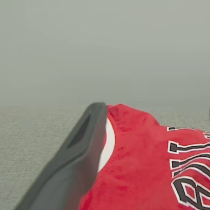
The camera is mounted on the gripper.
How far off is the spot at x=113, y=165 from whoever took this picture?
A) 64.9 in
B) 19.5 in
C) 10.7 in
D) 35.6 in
C

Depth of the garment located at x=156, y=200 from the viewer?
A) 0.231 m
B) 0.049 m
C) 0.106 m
A

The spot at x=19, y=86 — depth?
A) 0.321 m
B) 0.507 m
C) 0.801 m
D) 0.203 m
C

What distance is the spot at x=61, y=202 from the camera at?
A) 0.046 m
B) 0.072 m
B

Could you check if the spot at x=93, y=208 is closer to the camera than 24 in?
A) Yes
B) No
A

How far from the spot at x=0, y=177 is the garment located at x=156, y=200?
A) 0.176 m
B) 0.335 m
A

